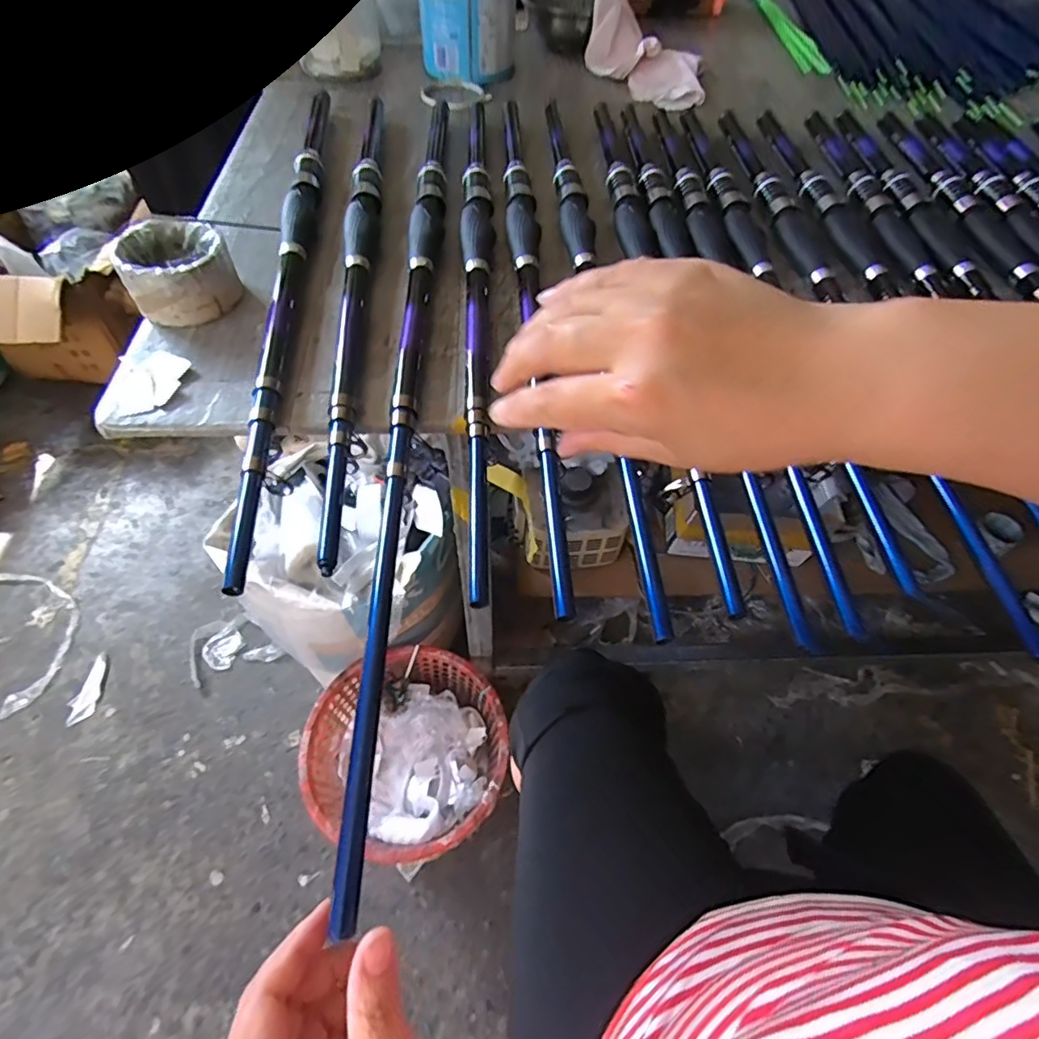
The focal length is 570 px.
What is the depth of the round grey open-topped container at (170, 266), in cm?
46.7
